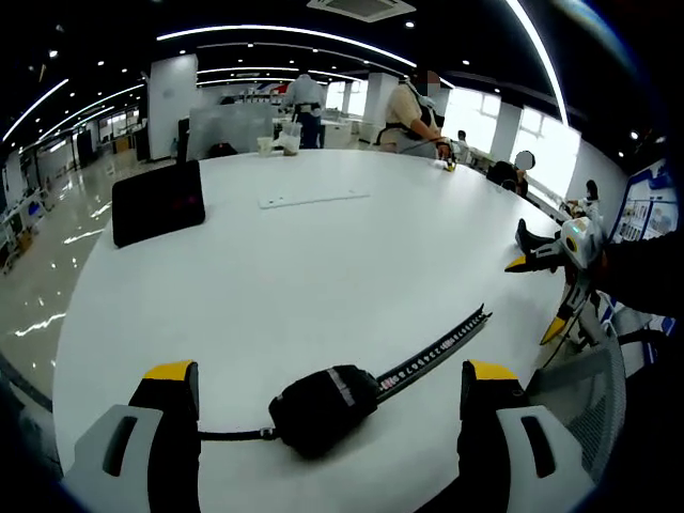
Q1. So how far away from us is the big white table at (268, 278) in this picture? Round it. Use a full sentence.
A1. From the lens, the big white table at (268, 278) is about 33 centimetres away.

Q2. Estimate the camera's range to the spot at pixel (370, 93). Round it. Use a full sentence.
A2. The camera is separated from the spot at pixel (370, 93) by 481 centimetres.

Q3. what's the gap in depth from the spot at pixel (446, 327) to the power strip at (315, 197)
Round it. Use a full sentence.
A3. The front-to-back separation from the spot at pixel (446, 327) back to the power strip at (315, 197) is 27 centimetres.

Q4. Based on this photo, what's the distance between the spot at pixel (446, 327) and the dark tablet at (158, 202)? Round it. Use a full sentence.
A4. The vector from the spot at pixel (446, 327) to the dark tablet at (158, 202) has a length of 57 centimetres.

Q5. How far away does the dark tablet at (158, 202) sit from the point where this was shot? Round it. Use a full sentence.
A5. The dark tablet at (158, 202) is at a depth of 35 centimetres.

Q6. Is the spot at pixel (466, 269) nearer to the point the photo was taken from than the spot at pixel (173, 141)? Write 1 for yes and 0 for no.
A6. 1

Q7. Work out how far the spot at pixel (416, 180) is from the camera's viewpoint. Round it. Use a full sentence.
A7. The distance between the lens and the spot at pixel (416, 180) is 87 centimetres.

